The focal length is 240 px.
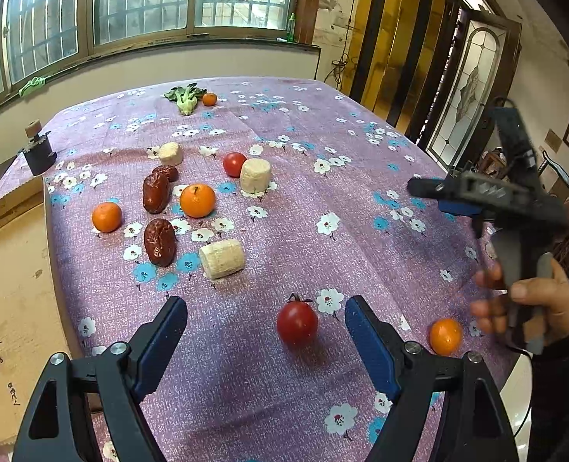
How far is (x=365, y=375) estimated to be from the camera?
0.495 ft

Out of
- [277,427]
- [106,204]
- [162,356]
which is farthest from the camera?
[106,204]

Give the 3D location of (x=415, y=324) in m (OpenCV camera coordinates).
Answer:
(0.125, 0.086, 0.188)

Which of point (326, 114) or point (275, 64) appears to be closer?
point (326, 114)

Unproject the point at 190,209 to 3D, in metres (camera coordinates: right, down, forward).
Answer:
(-0.090, -0.021, 0.218)

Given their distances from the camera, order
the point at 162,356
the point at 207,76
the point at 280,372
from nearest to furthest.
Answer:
1. the point at 162,356
2. the point at 280,372
3. the point at 207,76

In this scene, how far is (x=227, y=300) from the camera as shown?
178 millimetres

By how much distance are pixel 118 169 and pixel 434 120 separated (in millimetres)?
2624

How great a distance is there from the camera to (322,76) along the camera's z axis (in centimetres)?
134.5

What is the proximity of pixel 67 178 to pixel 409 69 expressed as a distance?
1673 millimetres

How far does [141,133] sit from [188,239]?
268mm

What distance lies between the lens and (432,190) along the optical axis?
0.177 m

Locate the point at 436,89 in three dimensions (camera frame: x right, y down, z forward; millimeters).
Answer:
(1524, -1384, 1694)

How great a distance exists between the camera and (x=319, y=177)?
311mm

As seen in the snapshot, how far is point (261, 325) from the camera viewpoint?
6.71 inches

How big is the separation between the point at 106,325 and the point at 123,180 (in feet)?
0.636

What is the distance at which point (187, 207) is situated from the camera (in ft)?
0.713

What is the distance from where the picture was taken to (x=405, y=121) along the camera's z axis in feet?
4.767

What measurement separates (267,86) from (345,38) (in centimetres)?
111.6

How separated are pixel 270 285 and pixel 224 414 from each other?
0.359 feet

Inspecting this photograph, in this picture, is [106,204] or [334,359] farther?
[106,204]

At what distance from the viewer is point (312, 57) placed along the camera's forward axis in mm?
1216

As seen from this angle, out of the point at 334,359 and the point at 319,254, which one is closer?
the point at 334,359
